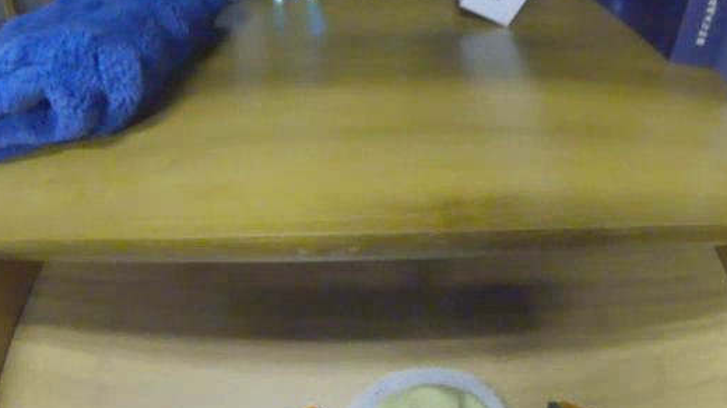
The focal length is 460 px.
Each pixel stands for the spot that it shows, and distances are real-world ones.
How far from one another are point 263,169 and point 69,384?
0.655 ft

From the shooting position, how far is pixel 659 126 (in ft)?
0.52

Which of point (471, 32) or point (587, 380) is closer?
point (587, 380)

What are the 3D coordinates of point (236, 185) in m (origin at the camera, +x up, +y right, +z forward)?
(0.007, -0.041, 0.145)

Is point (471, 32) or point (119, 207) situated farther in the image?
point (471, 32)

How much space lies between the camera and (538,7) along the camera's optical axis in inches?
11.03

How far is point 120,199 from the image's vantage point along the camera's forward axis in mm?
147

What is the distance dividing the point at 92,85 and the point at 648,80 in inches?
9.91

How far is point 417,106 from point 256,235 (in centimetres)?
8.7

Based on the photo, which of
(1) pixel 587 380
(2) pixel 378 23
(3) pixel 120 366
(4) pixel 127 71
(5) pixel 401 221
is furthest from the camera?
(2) pixel 378 23

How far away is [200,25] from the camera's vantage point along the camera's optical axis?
224 mm

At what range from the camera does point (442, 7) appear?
0.27m

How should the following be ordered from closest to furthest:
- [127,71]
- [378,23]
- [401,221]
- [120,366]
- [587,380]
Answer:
[401,221] → [127,71] → [587,380] → [120,366] → [378,23]

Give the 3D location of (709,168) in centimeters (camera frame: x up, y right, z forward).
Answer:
(1.9, 12.7, 13.6)

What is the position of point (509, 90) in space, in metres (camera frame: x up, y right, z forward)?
(0.056, 0.060, 0.181)

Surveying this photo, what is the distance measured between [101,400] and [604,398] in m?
0.26

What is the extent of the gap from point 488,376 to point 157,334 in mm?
178

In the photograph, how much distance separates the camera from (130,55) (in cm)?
16.1

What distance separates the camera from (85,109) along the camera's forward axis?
15.9cm

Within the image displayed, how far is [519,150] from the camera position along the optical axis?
14.7 centimetres

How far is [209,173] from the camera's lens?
15.1 centimetres

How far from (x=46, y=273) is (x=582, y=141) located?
34.1 cm

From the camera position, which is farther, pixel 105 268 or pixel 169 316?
pixel 105 268
